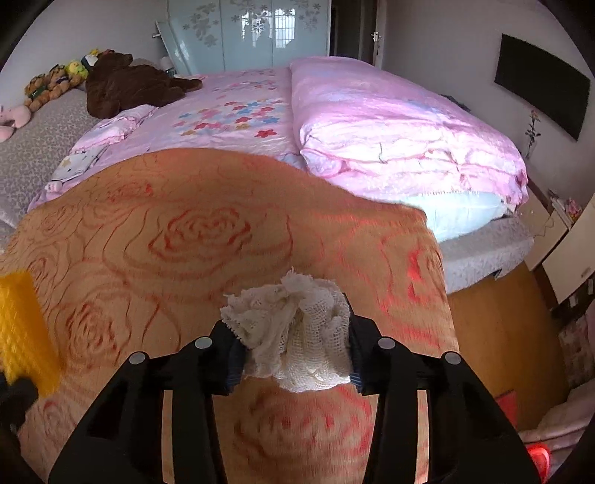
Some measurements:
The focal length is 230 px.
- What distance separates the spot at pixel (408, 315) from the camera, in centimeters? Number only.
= 12.4
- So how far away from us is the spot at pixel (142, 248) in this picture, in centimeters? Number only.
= 15.1
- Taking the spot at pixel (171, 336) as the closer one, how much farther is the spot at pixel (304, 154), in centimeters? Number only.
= 31.0
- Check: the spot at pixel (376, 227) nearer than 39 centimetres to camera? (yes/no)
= yes
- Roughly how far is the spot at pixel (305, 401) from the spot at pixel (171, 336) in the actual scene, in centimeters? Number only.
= 8.3
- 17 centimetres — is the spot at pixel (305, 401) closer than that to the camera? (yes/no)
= yes
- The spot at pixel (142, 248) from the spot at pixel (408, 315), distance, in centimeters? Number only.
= 19.6
